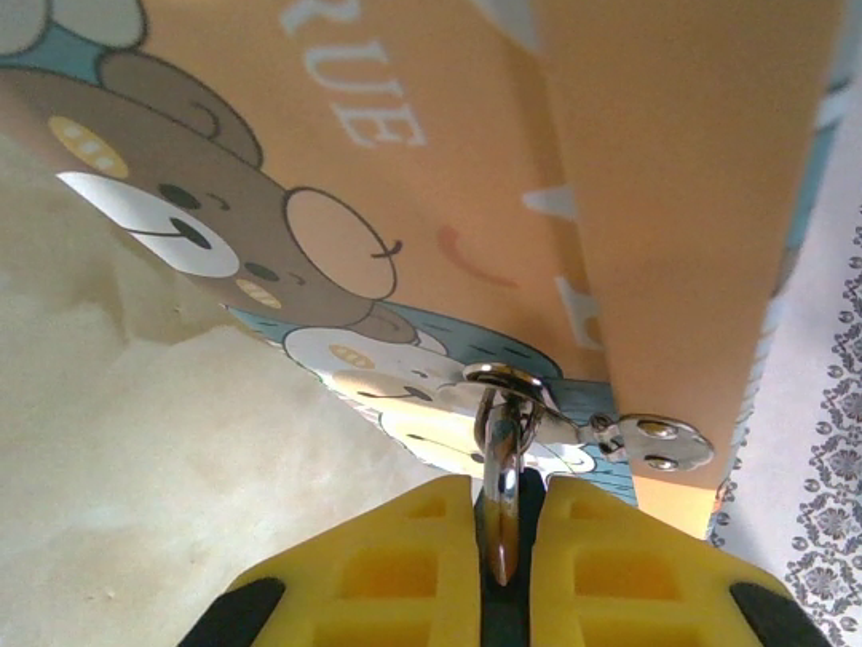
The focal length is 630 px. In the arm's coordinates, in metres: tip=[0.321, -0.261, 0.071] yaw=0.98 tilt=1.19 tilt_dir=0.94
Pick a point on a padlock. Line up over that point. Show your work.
Padlock: pixel (502, 446)
Going straight down, the gripper lands at: (220, 419)
Error right in the image ~ -0.008 m (measured in the arm's xy plane; from this camera angle, the point appears right of the landing spot)
Error up in the image ~ 0.021 m (measured in the arm's xy plane; from this camera angle, the point appears below the landing spot)
Image right, in the arm's axes = (cos(yaw), sin(yaw)) = (cos(0.98), sin(0.98)) = (0.557, 0.830)
Image up, in the arm's axes = (-sin(yaw), cos(yaw)) = (-0.830, 0.557)
Move = error right * image right + error up * image up = -0.008 * (0.557, 0.830) + 0.021 * (-0.830, 0.557) = (-0.022, 0.005) m
New position = tip + move = (0.321, -0.261) + (-0.022, 0.005) = (0.299, -0.256) m
Distance to move = sqrt((-0.022)**2 + 0.005**2) = 0.023 m
Lined up already (within 0.02 m)? 0.023 >= 0.02, so no
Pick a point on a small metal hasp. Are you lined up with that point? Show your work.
Small metal hasp: pixel (663, 443)
Going straight down, the gripper lands at: (220, 419)
Error right in the image ~ 0.004 m
Error up in the image ~ 0.017 m (measured in the arm's xy plane; from this camera angle, the point appears below the landing spot)
Image right, in the arm's axes = (cos(yaw), sin(yaw)) = (cos(0.98), sin(0.98)) = (0.557, 0.830)
Image up, in the arm's axes = (-sin(yaw), cos(yaw)) = (-0.830, 0.557)
Move = error right * image right + error up * image up = 0.004 * (0.557, 0.830) + 0.017 * (-0.830, 0.557) = (-0.012, 0.013) m
New position = tip + move = (0.321, -0.261) + (-0.012, 0.013) = (0.309, -0.248) m
Distance to move = sqrt((-0.012)**2 + 0.013**2) = 0.018 m
Lined up (within 0.02 m)? 0.018 < 0.02, so yes
